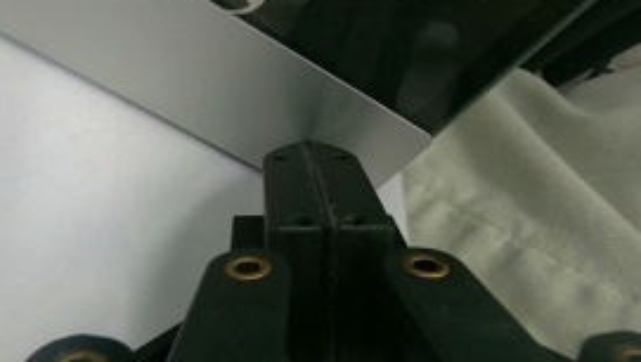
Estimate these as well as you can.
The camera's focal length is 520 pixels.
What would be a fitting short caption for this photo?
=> Closed black gripper beside a silver-edged glossy panel
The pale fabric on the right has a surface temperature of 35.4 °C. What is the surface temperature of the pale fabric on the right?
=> 35.4 °C
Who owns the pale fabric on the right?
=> I can't tell from the photo who owns the fabric.
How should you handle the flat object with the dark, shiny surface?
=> Gently, without scratching or pressing the shiny surface
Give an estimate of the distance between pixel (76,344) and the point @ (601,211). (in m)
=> approx 0.154 m
